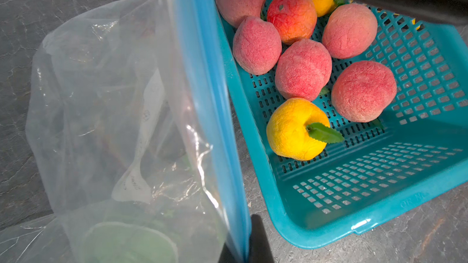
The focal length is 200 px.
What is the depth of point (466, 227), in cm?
27.5
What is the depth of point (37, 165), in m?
0.249
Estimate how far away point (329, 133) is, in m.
0.207
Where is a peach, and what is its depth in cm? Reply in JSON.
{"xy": [303, 68], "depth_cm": 24.0}
